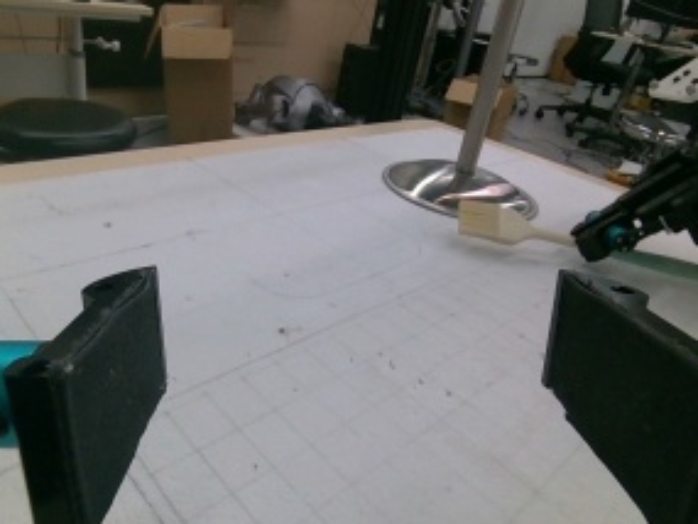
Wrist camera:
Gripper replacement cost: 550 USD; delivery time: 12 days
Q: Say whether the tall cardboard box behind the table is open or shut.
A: Open, with its flaps up
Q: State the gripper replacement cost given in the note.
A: 550 USD
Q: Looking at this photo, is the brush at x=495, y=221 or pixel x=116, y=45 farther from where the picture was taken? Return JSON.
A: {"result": "pixel x=116, y=45"}
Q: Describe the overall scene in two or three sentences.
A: A white work surface marked with faint grid lines fills most of the view, with two black gripper fingers in the foreground. On the far side, another black gripper holds a pale brush-like tool near a round, shiny base with a pole. Behind the table are cardboard boxes, a round black seat and office chairs.
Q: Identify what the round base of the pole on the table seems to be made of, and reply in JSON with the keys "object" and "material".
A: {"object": "round pole base", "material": "shiny metal"}
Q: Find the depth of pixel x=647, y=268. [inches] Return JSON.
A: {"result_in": 16.9}
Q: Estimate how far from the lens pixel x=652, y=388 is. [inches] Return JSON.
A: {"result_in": 3.0}
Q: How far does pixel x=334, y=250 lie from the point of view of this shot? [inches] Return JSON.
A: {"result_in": 14.6}
